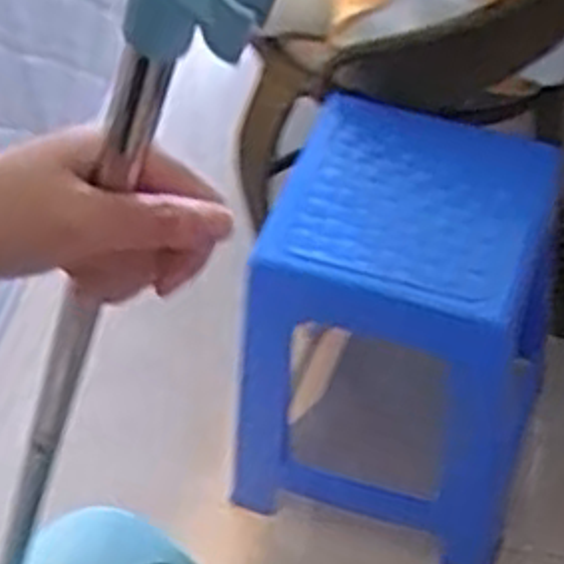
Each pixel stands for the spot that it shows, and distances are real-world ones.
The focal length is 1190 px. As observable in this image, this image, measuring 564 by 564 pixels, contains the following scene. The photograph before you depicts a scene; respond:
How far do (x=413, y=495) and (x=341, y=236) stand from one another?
15.15 inches

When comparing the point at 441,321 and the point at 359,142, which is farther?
the point at 359,142

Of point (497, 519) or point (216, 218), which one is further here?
point (497, 519)

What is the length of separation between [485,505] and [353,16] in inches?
24.69

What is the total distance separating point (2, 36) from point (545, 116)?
75.0 cm

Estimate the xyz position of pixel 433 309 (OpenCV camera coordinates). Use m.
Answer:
(0.153, 0.028, 1.191)

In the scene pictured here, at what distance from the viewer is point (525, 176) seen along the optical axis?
1277mm

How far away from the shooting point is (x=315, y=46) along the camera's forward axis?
144.9 centimetres

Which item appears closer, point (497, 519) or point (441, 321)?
point (441, 321)

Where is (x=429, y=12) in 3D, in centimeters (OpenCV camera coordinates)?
(16.4, -29.8, 131.9)

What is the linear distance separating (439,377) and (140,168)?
1.015 metres

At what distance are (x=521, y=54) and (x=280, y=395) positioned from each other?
47.3 centimetres

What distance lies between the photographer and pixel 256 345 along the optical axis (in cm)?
136.2

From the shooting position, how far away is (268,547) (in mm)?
1627

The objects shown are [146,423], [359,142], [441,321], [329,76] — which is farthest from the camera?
[146,423]

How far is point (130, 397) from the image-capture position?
1641mm

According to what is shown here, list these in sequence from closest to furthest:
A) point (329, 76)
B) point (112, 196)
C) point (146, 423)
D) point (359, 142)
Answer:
point (112, 196), point (359, 142), point (329, 76), point (146, 423)

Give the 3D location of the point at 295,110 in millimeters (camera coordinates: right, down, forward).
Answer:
(19, -214, 1501)

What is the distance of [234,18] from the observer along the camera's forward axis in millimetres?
375

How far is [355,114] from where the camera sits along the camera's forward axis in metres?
1.363

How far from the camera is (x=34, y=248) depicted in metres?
0.472

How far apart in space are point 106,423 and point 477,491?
1.743 ft

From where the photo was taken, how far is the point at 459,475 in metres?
1.485
